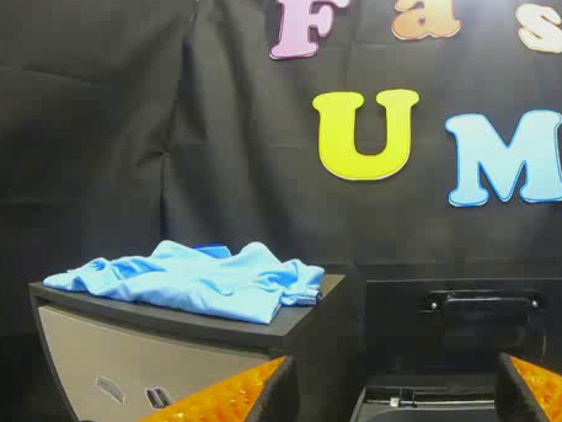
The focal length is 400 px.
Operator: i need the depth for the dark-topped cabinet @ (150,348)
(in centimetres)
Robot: Close to 42.4 cm.
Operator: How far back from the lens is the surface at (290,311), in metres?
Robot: Close to 0.450 m.
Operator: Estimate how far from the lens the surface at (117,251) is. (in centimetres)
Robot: That's 109.6 cm.
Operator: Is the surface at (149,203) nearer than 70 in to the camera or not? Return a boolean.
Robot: True
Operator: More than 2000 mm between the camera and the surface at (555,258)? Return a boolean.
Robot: False
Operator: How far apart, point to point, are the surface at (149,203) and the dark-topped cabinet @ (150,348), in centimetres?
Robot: I'd say 82.3 cm.
